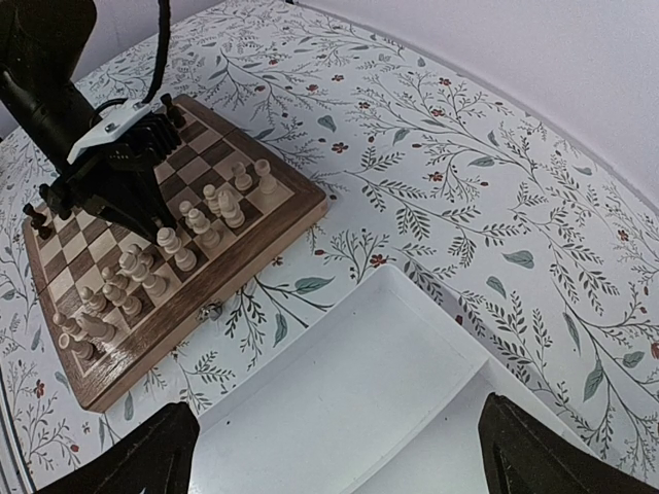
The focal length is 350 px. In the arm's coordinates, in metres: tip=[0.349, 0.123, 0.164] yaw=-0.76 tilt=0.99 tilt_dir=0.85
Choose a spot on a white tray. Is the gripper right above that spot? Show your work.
White tray: at (367, 406)
Where the gripper would land: (348, 430)
Gap right in the picture ≈ 0.015 m
Gap up in the picture ≈ 0.018 m
Picture right, in the arm's axes = (cos(yaw), sin(yaw)) = (cos(-0.76), sin(-0.76)) = (0.725, -0.689)
Picture up, in the arm's axes = (-sin(yaw), cos(yaw)) = (0.689, 0.725)
Move = gap right · picture right + gap up · picture up = 0.015 · (0.725, -0.689) + 0.018 · (0.689, 0.725) = (0.023, 0.003) m
Target = tip + move = (0.349, 0.123) + (0.023, 0.003) = (0.372, 0.126) m
Length of the move = √(0.023² + 0.003²) = 0.023 m
Lined up (within 0.02 m)? 0.023 ≥ 0.02, so no
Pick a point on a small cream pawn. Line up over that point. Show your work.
Small cream pawn: at (262, 167)
Where the gripper would land: (348, 430)
Gap right in the picture ≈ -0.063 m
Gap up in the picture ≈ 0.202 m
Picture right, in the arm's axes = (cos(yaw), sin(yaw)) = (cos(-0.76), sin(-0.76)) = (0.725, -0.689)
Picture up, in the arm's axes = (-sin(yaw), cos(yaw)) = (0.689, 0.725)
Move = gap right · picture right + gap up · picture up = -0.063 · (0.725, -0.689) + 0.202 · (0.689, 0.725) = (0.094, 0.190) m
Target = tip + move = (0.349, 0.123) + (0.094, 0.190) = (0.443, 0.313) m
Length of the move = √(0.094² + 0.190²) = 0.212 m
Lined up to begin with (within 0.02 m)? 0.212 ≥ 0.02, so no
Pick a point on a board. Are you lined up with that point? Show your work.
Board: at (67, 262)
Where the gripper would land: (348, 430)
Gap right in the picture ≈ -0.282 m
Gap up in the picture ≈ 0.137 m
Picture right, in the arm's axes = (cos(yaw), sin(yaw)) = (cos(-0.76), sin(-0.76)) = (0.725, -0.689)
Picture up, in the arm's axes = (-sin(yaw), cos(yaw)) = (0.689, 0.725)
Move = gap right · picture right + gap up · picture up = -0.282 · (0.725, -0.689) + 0.137 · (0.689, 0.725) = (-0.110, 0.294) m
Target = tip + move = (0.349, 0.123) + (-0.110, 0.294) = (0.239, 0.417) m
Length of the move = √((-0.110)² + 0.294²) = 0.314 m
Lined up (within 0.02 m)? 0.314 ≥ 0.02, so no
